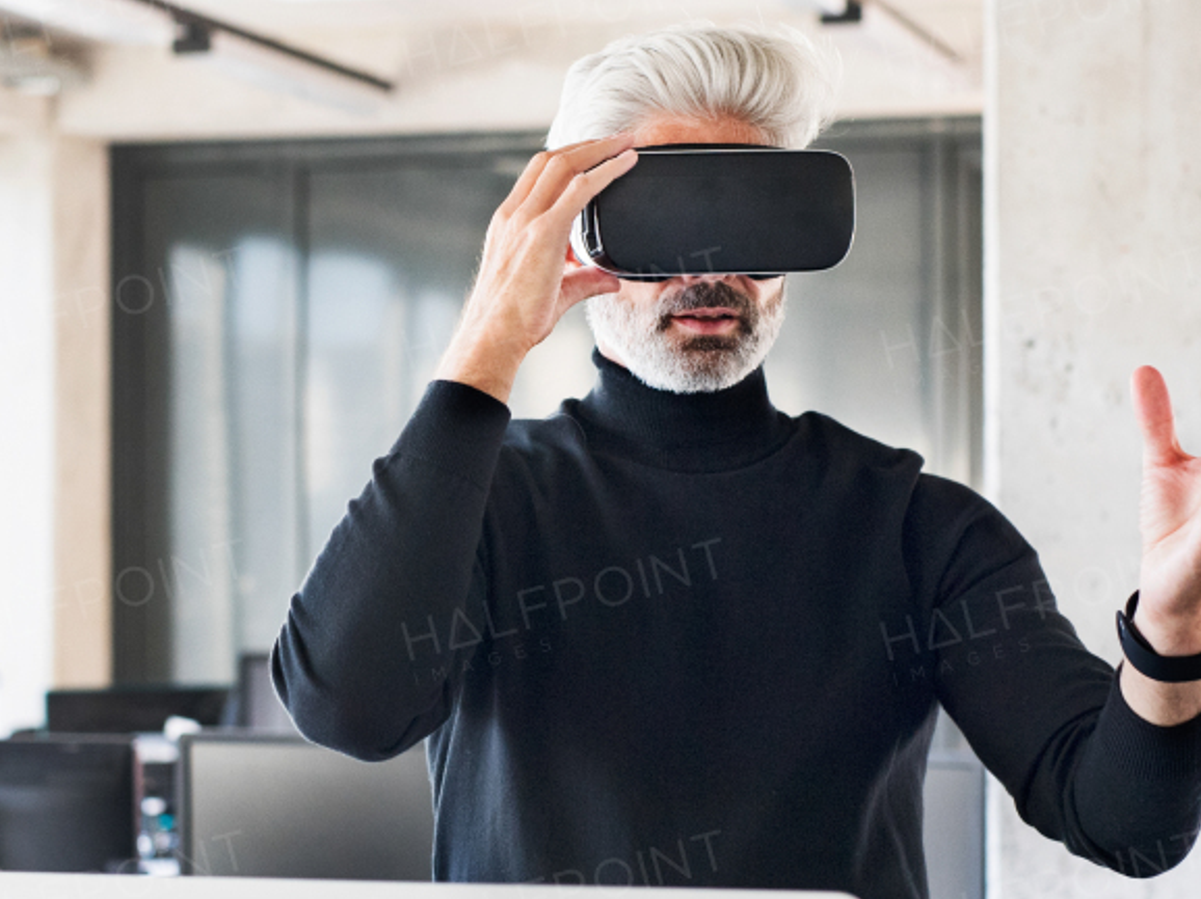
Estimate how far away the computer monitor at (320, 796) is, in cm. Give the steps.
Edge pixels: (181, 802), (432, 809)
Actual size ≈ 34.7 cm
Size in the image = √((432 − 181)² + (809 − 802)²) = 251 px
Focal length ≈ 2400 px
Depth = focal length × actual size ÷ size in the image = 2400 × 34.7 ÷ 251 = 331.8 cm
